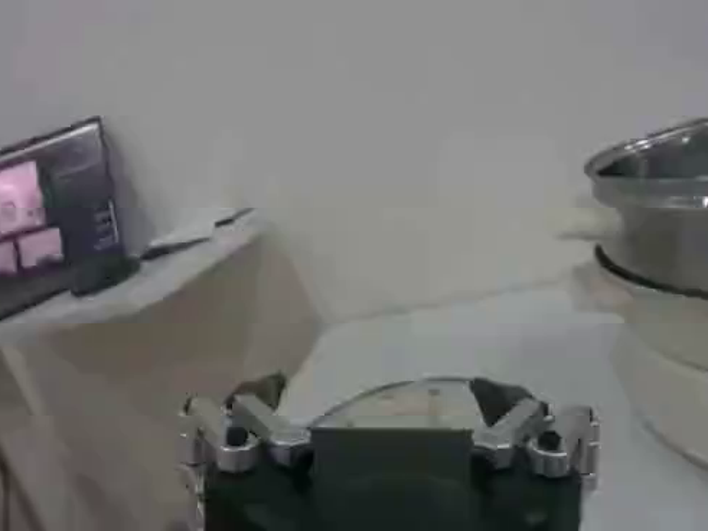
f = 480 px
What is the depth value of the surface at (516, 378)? 53.1 cm
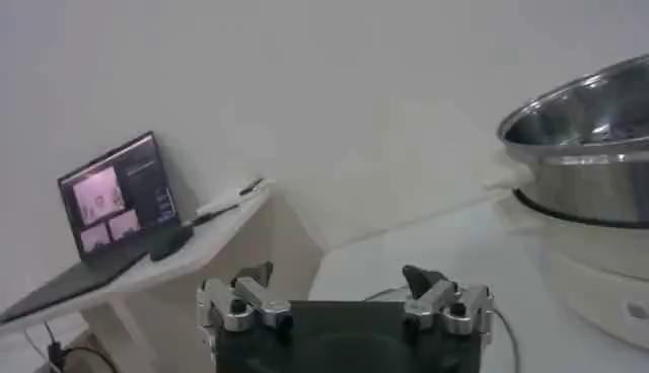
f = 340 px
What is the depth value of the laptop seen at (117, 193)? 90.1 cm
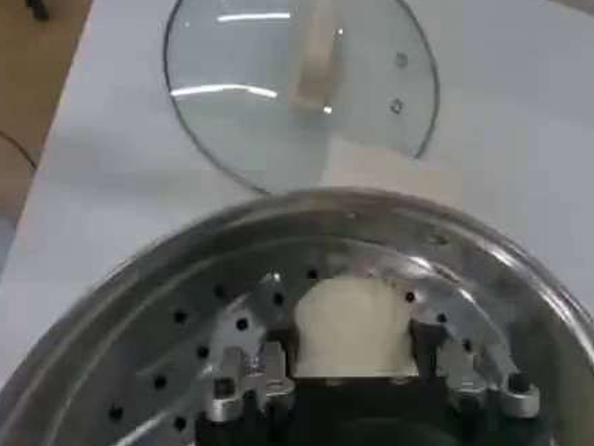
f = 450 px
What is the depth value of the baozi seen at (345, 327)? 18.2 cm
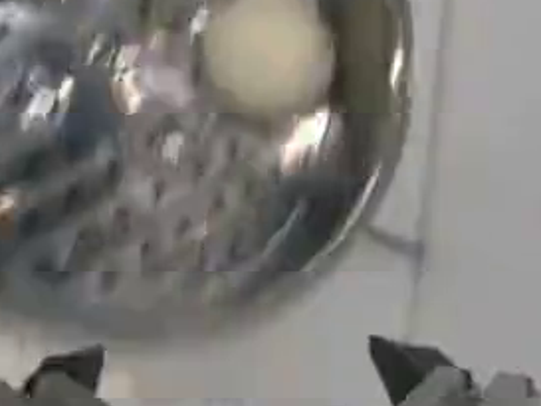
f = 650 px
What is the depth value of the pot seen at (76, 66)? 33.6 cm
